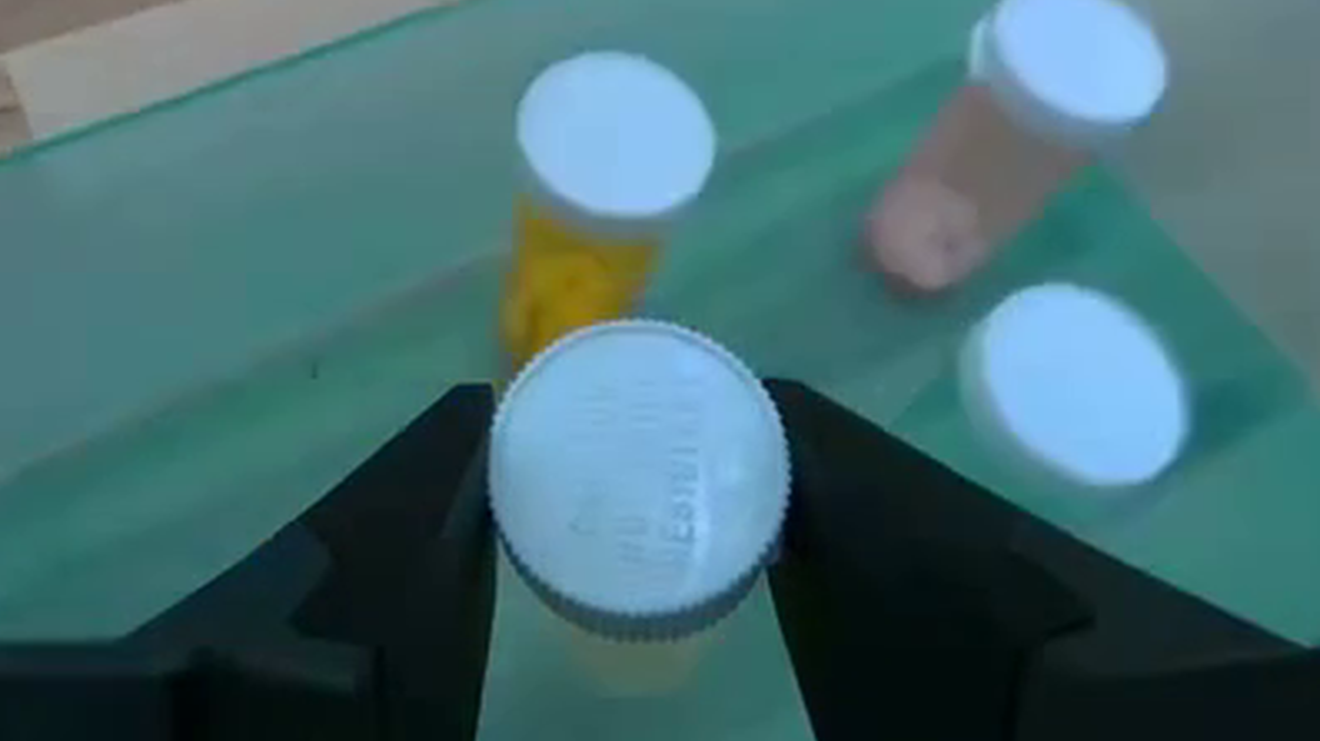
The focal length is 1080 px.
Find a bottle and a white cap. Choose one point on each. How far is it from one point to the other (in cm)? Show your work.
Bottle: at (1068, 68), depth ≈ 16.4 cm
White cap: at (640, 476), depth ≈ 9.2 cm
Difference in the image plane ≈ 8.7 cm
Depth difference = 16.4 − 9.2 = 7.2 cm
Total distance = √(difference in the image plane² + depth difference²) = √(8.7² + 7.2²) = 11.3 cm
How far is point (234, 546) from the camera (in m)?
0.177
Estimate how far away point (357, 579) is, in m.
0.066
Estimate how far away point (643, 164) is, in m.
0.147
